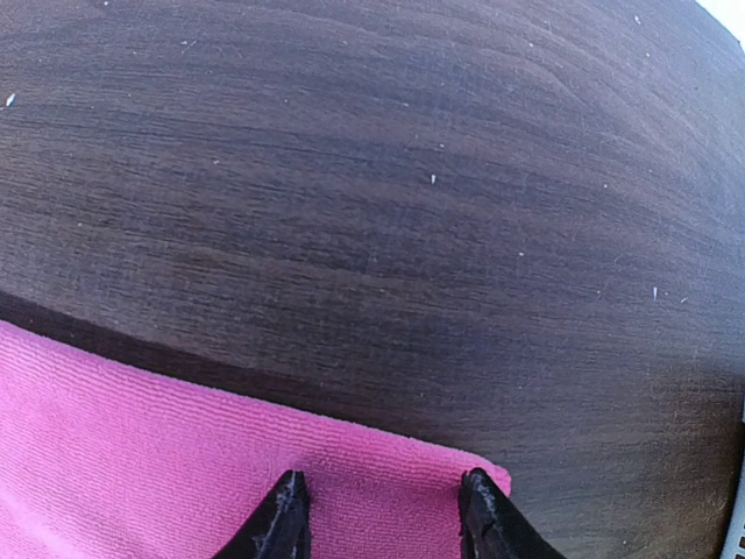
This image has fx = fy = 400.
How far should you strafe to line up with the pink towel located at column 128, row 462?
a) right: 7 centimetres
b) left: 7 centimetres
b) left: 7 centimetres
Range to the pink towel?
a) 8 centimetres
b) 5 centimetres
a) 8 centimetres
